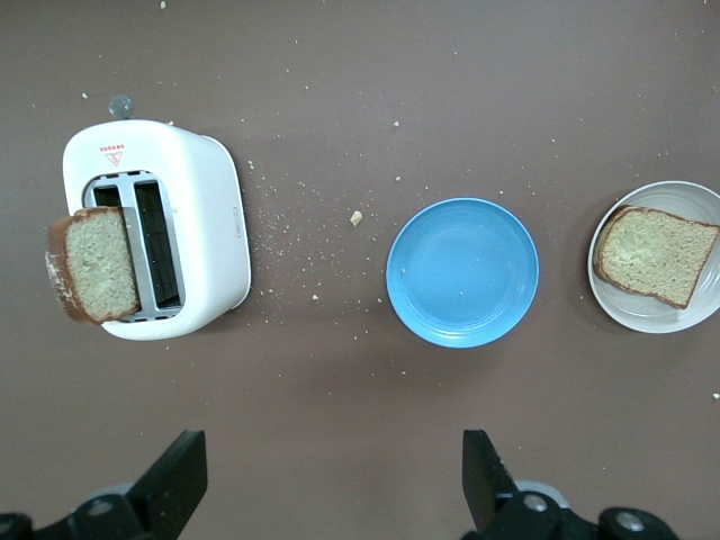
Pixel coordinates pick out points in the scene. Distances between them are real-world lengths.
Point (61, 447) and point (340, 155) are 0.597 metres apart.
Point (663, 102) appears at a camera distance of 0.544 metres.
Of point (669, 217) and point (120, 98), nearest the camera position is point (120, 98).
